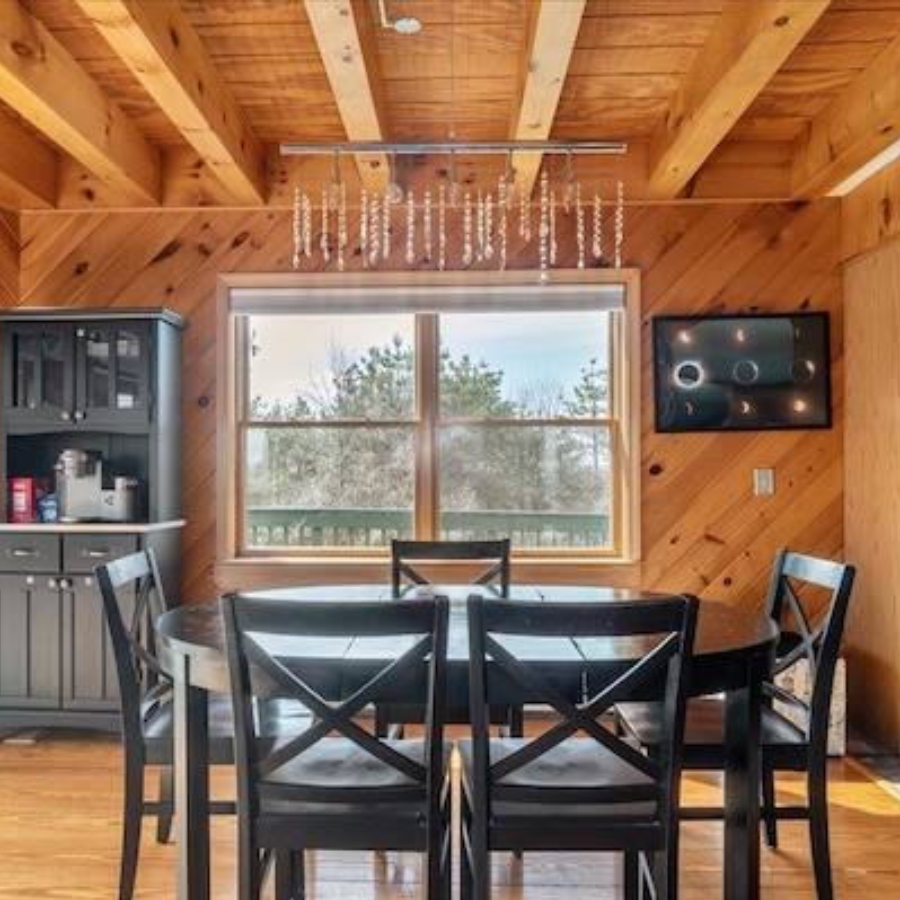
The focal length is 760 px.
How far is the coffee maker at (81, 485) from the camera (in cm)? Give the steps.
Edge pixels: (78, 448), (78, 521)
Actual span ~ 34.1 cm
Span in pixels = 521 - 448 = 73 px
Depth = focal length * actual span / span in pixels = 760 * 34.1 / 73 = 355.0 cm
